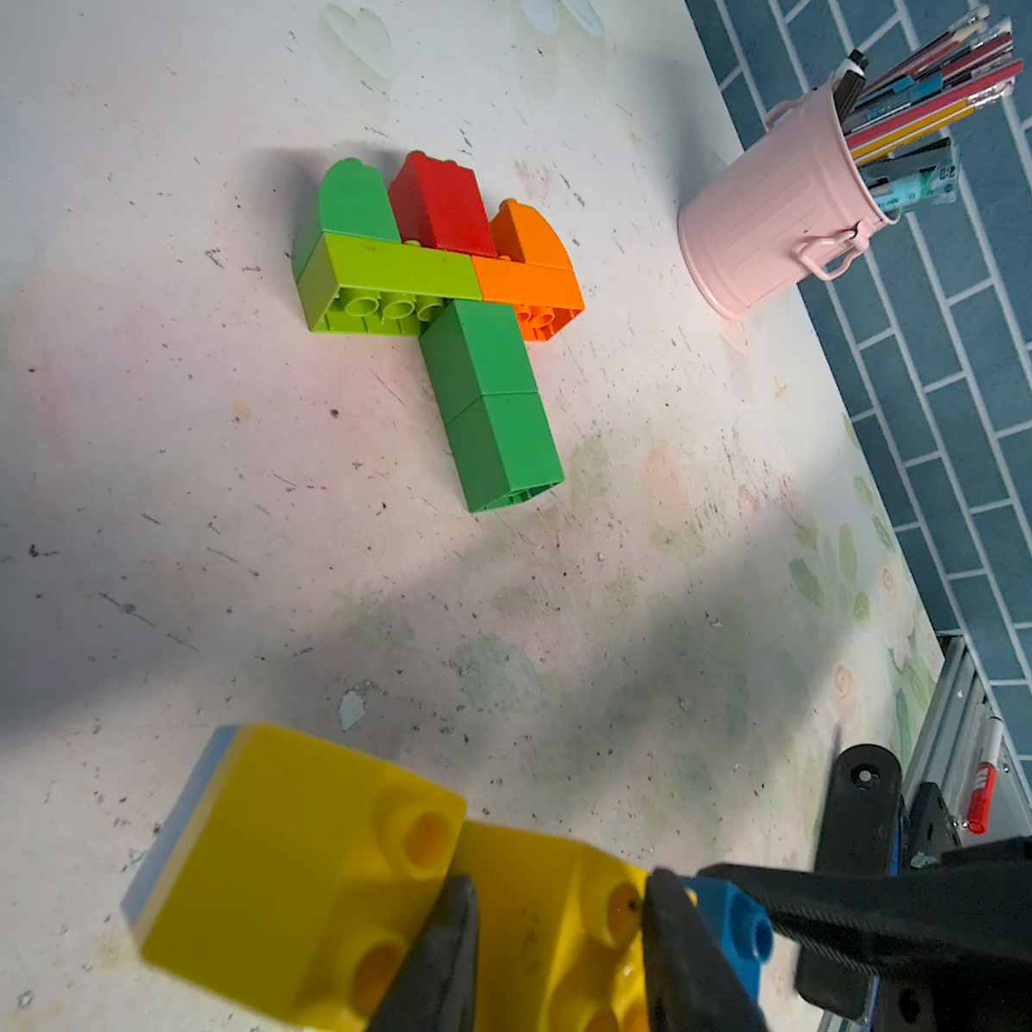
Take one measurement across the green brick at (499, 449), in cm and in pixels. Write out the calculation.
Real size ~ 4.4 cm
Edges: (455, 462), (551, 435)
Apparent size = sqrt((551 - 455)**2 + (462 - 435)**2) = 100 px
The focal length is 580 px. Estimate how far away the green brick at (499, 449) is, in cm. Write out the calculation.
Depth = focal length * real size / apparent size = 580 * 4.4 / 100 = 25.5 cm
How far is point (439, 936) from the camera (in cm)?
7.7
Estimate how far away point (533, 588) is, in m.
0.273
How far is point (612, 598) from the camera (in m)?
0.305
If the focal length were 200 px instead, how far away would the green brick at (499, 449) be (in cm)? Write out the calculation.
Depth = focal length * real size / apparent size = 200 * 4.4 / 100 = 8.8 cm
